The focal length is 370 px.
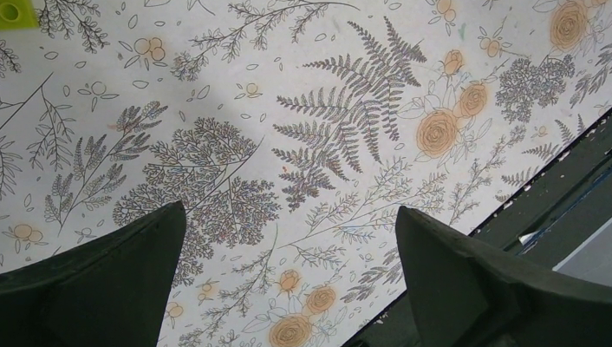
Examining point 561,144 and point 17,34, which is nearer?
point 17,34

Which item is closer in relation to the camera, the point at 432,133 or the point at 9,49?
the point at 9,49

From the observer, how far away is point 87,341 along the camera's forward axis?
0.080m

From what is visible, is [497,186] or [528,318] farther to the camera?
[497,186]

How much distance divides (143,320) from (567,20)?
38.2cm

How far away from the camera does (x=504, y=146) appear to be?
342 millimetres

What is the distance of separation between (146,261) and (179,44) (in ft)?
0.530

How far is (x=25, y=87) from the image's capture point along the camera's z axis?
209 mm

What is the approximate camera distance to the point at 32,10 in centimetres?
19.5

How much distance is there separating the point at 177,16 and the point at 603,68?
0.375 meters

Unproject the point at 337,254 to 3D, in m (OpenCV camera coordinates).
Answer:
(0.027, 0.069, 0.321)

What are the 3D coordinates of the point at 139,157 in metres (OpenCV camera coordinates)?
(-0.110, -0.011, 0.242)

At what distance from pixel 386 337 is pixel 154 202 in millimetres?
262

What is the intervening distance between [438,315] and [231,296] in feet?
0.739

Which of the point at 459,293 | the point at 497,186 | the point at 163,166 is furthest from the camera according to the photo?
the point at 497,186

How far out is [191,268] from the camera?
0.282 meters

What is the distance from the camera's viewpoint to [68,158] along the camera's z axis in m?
0.229

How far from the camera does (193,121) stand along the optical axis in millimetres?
246

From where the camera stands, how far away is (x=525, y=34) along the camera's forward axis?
0.308 m

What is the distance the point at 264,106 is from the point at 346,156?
0.251 ft

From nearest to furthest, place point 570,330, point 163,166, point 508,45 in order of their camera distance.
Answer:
point 570,330 < point 163,166 < point 508,45

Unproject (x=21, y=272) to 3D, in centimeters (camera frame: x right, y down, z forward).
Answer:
(-6.0, 2.1, 7.7)

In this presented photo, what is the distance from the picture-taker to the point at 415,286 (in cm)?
12.8
